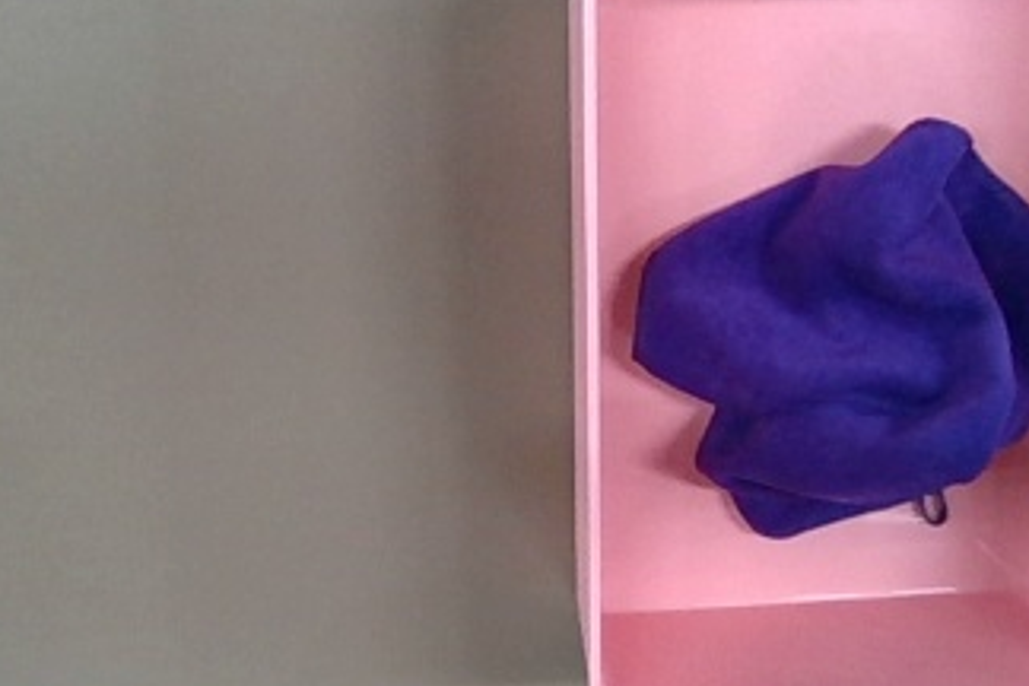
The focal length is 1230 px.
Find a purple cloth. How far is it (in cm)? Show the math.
Location: (862, 316)
Opposite edges: (791, 182), (928, 493)
Apparent size = sqrt((928 - 791)^2 + (493 - 182)^2) = 340 px
Actual size ≈ 14.2 cm
Depth = focal length * actual size / apparent size = 1230 * 14.2 / 340 = 51.4 cm
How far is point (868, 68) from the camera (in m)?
0.52
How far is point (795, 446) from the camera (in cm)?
51.9
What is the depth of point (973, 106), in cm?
52.2
